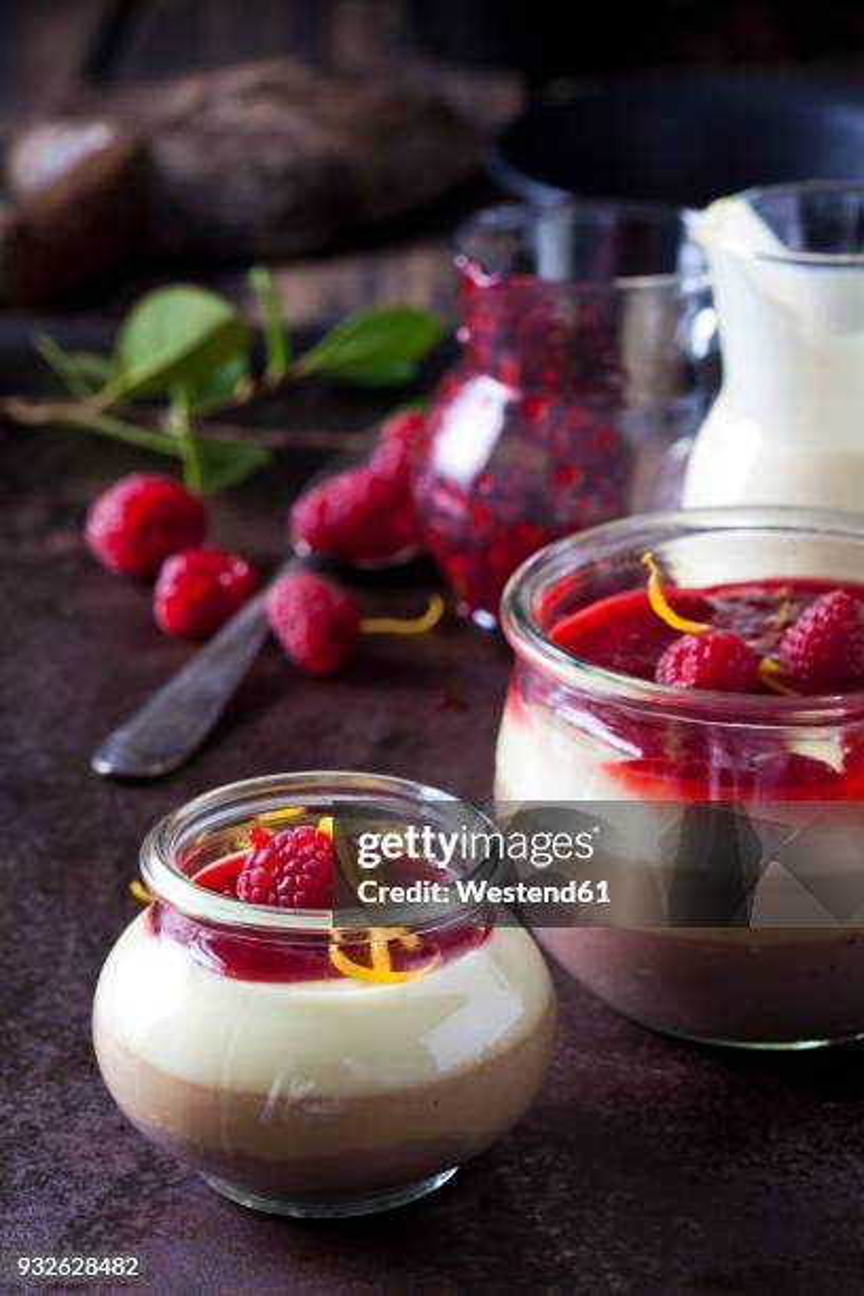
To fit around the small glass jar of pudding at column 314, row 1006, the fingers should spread 8.4 cm.
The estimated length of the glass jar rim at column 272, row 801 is 6.9 cm.
